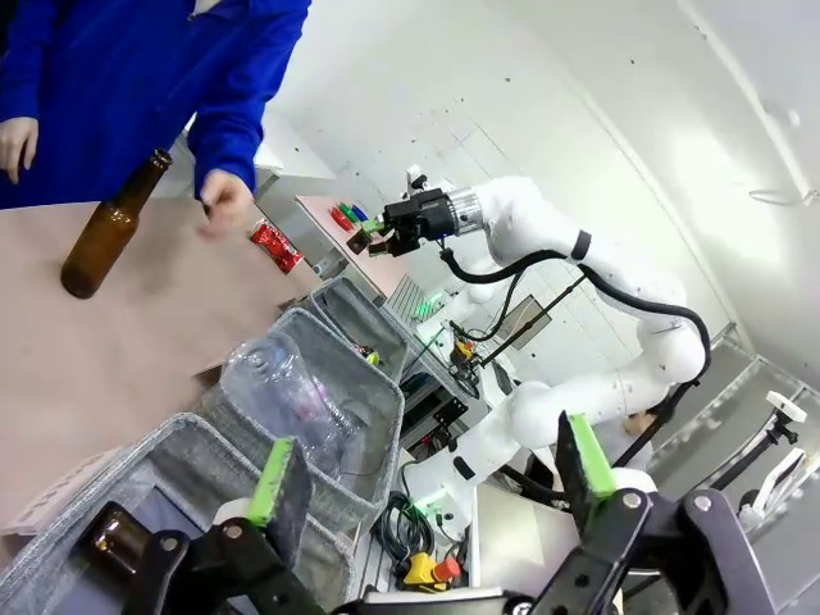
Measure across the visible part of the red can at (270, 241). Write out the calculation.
True size ≈ 11.7 cm
Endpoints: (257, 228), (295, 266)
Size in pixels = √((295 − 257)² + (266 − 228)²) = 54 px
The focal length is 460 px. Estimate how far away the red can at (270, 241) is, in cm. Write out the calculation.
Depth = focal length × true size ÷ size in pixels = 460 × 11.7 ÷ 54 = 99.7 cm
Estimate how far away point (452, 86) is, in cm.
278.1
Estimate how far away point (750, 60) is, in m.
1.23
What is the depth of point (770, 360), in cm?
262.1
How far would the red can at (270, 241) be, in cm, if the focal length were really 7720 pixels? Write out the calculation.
Depth = focal length × true size ÷ size in pixels = 7720 × 11.7 ÷ 54 = 1672.7 cm
